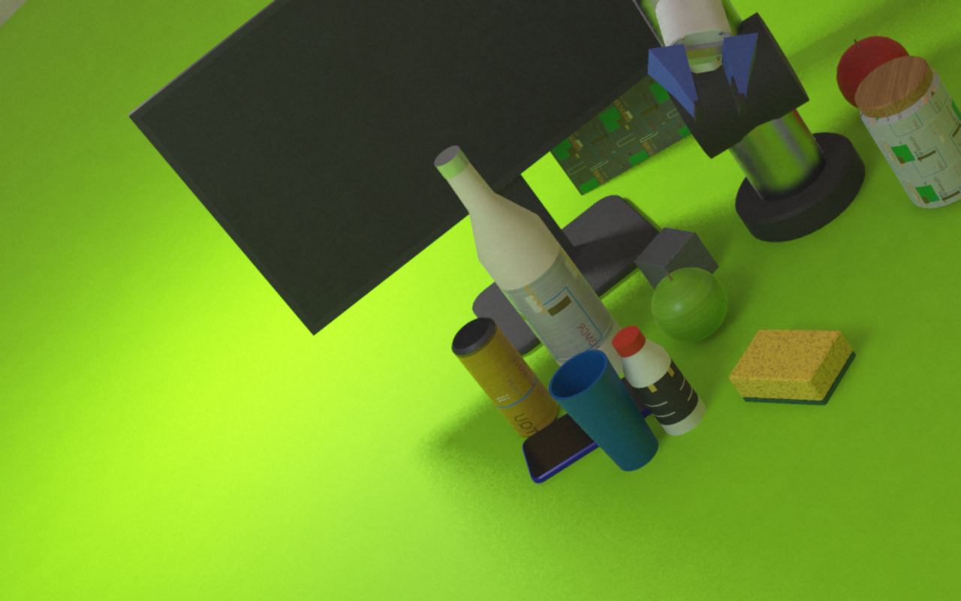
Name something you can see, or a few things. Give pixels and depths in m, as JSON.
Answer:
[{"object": "cube", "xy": [673, 255], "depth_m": 2.097}, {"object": "can", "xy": [504, 376], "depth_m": 2.049}]

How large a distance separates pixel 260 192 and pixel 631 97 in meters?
0.48

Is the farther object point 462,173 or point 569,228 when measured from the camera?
point 569,228

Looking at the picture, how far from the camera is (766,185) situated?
6.840 feet

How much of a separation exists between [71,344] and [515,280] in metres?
1.17

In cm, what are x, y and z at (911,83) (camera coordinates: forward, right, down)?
(191.4, 41.2, -20.8)

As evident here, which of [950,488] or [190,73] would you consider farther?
[190,73]

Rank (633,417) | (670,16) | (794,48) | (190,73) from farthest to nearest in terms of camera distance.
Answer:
1. (794,48)
2. (190,73)
3. (633,417)
4. (670,16)

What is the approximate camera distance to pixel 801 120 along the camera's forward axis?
6.796ft

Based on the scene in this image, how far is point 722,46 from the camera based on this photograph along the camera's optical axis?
1795 mm

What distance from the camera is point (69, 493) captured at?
2625 millimetres

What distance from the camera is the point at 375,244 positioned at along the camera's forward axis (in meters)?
2.21

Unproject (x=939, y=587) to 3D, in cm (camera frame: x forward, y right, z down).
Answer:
(160.2, 36.8, 22.9)

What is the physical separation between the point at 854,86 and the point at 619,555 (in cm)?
60.3

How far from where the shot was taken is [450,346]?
233.6 centimetres

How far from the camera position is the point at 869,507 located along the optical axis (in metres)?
1.72

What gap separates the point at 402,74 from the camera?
2.15 meters

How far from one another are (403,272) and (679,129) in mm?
410
